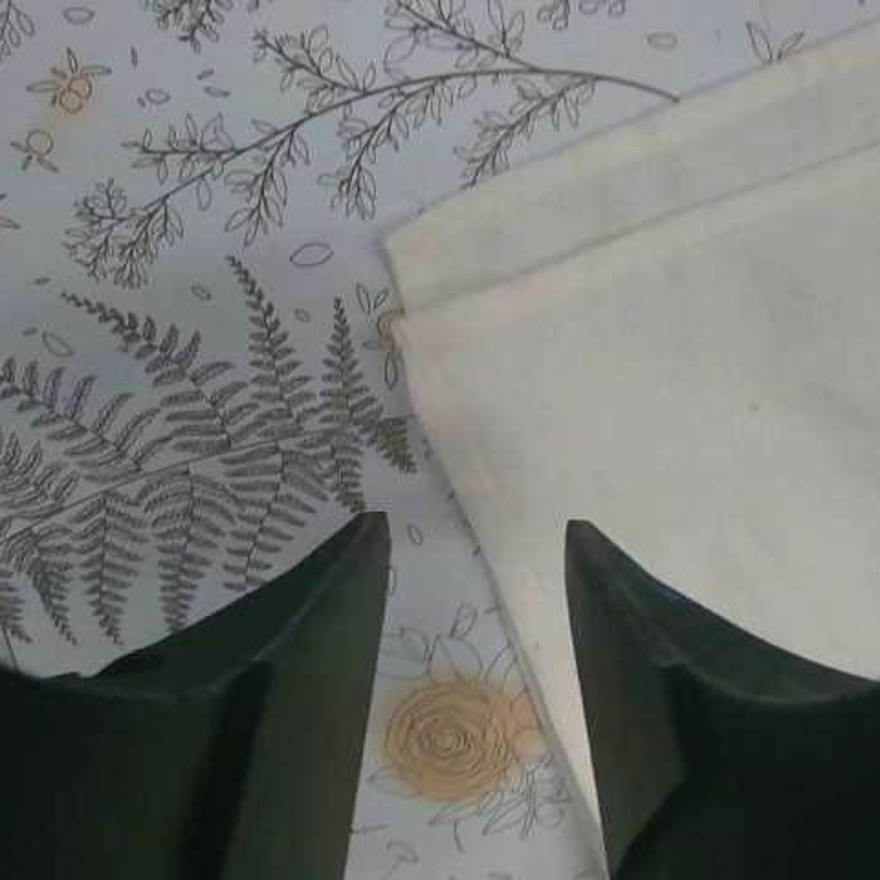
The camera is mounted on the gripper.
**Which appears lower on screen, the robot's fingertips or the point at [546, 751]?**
The point at [546, 751]

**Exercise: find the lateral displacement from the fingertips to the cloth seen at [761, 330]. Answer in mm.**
Right 76 millimetres

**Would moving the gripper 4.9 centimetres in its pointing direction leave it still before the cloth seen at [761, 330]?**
Yes

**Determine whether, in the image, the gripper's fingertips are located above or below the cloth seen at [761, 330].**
Below

